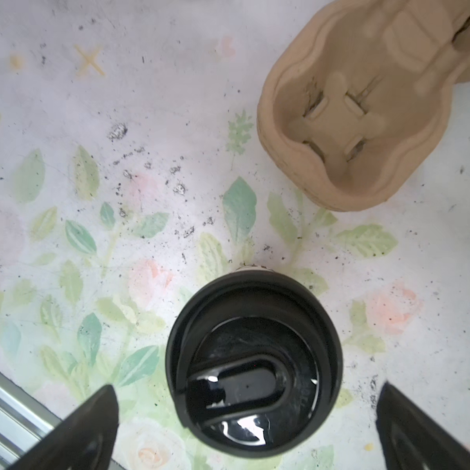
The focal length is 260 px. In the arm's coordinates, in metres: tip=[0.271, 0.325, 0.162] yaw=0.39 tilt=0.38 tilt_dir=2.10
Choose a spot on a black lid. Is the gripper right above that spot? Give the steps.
Black lid: at (252, 355)
Spot straight below the gripper: (246, 365)
Offset right in the image ≈ 0.003 m
Offset up in the image ≈ 0.004 m
Image right, in the arm's axes = (cos(yaw), sin(yaw)) = (cos(0.39), sin(0.39)) = (0.925, 0.380)
Image up, in the arm's axes = (-sin(yaw), cos(yaw)) = (-0.380, 0.925)
Move = offset right * image right + offset up * image up = 0.003 * (0.925, 0.380) + 0.004 * (-0.380, 0.925) = (0.001, 0.005) m
Goal = tip + move = (0.271, 0.325) + (0.001, 0.005) = (0.272, 0.330) m
Distance to move = sqrt(0.001^2 + 0.005^2) = 0.005 m
Lined up (within 0.02 m)? 0.005 < 0.02, so yes
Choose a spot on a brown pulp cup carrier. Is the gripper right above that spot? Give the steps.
Brown pulp cup carrier: at (357, 98)
Spot straight below the gripper: (246, 365)
Offset right in the image ≈ 0.079 m
Offset up in the image ≈ 0.146 m
Image right, in the arm's axes = (cos(yaw), sin(yaw)) = (cos(0.39), sin(0.39)) = (0.925, 0.380)
Image up, in the arm's axes = (-sin(yaw), cos(yaw)) = (-0.380, 0.925)
Move = offset right * image right + offset up * image up = 0.079 * (0.925, 0.380) + 0.146 * (-0.380, 0.925) = (0.018, 0.165) m
Goal = tip + move = (0.271, 0.325) + (0.018, 0.165) = (0.289, 0.490) m
Distance to move = sqrt(0.018^2 + 0.165^2) = 0.166 m
Lined up (within 0.02 m)? 0.166 >= 0.02, so no
